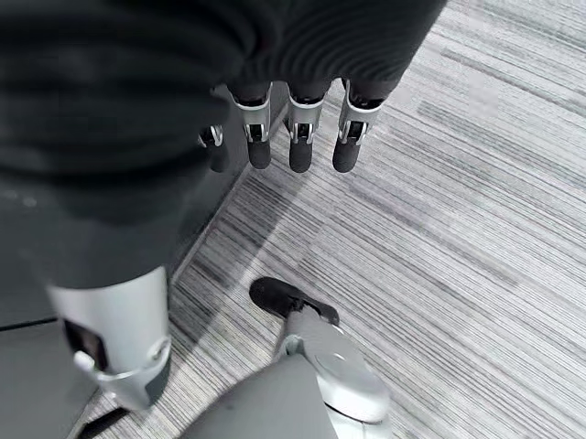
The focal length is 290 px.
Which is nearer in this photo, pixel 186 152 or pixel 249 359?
pixel 186 152

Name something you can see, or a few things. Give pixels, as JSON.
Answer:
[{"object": "striped grey floor", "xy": [476, 229]}]

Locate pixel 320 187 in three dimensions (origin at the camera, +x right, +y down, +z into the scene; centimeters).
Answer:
(9.4, -10.0, 62.9)

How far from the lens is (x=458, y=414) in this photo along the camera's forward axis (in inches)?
20.90

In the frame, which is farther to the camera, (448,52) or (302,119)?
(448,52)

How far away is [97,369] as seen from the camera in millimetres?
84

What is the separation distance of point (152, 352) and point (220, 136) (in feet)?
0.352

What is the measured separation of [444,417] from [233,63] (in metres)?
0.683

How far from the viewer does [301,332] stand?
1.113 feet

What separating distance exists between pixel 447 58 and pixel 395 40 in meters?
0.692

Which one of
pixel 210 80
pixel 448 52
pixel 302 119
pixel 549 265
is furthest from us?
pixel 448 52

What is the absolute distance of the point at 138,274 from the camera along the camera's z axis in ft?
0.226

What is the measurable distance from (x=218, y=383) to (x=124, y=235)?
2.087ft

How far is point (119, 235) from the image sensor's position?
6.1 centimetres

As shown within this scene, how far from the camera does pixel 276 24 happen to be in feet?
0.208

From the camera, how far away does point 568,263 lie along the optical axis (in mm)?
515

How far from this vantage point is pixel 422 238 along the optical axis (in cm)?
57.5

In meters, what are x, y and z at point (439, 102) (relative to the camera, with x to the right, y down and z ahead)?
(0.330, -0.266, 0.595)
